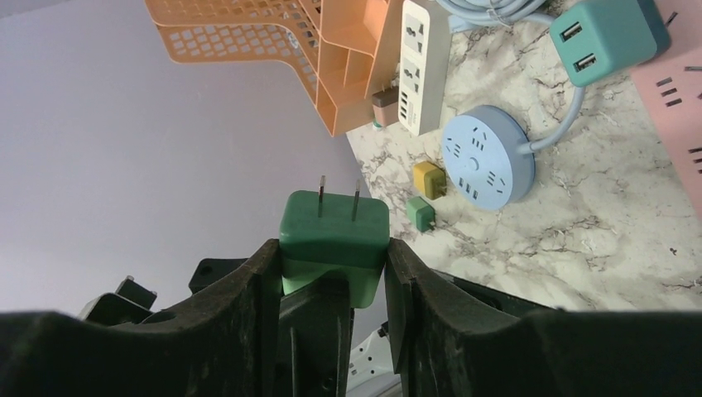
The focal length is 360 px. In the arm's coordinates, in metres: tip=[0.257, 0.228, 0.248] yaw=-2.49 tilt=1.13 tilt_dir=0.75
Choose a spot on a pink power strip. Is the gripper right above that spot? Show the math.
Pink power strip: pixel (666, 78)
Where the gripper would land: (665, 103)
Offset right in the image ≈ -0.008 m
Offset up in the image ≈ 0.011 m
Image right, in the arm's axes = (cos(yaw), sin(yaw)) = (cos(-2.49), sin(-2.49)) = (-0.795, -0.606)
Image up, in the arm's axes = (-sin(yaw), cos(yaw)) = (0.606, -0.795)
Move = offset right × image right + offset up × image up = -0.008 × (-0.795, -0.606) + 0.011 × (0.606, -0.795) = (0.013, -0.004) m
Goal = tip + move = (0.257, 0.228) + (0.013, -0.004) = (0.270, 0.224) m
Distance to move = √(0.013² + (-0.004)²) = 0.014 m
Lined up (within 0.02 m)? 0.014 < 0.02, so yes
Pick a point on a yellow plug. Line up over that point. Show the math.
Yellow plug: pixel (430, 175)
Where the gripper would land: (665, 103)
Offset right in the image ≈ -0.164 m
Offset up in the image ≈ -0.251 m
Image right, in the arm's axes = (cos(yaw), sin(yaw)) = (cos(-2.49), sin(-2.49)) = (-0.795, -0.606)
Image up, in the arm's axes = (-sin(yaw), cos(yaw)) = (0.606, -0.795)
Move = offset right × image right + offset up × image up = -0.164 × (-0.795, -0.606) + (-0.251) × (0.606, -0.795) = (-0.022, 0.299) m
Goal = tip + move = (0.257, 0.228) + (-0.022, 0.299) = (0.235, 0.527) m
Distance to move = √((-0.022)² + 0.299²) = 0.300 m
Lined up already (within 0.02 m)? 0.300 ≥ 0.02, so no
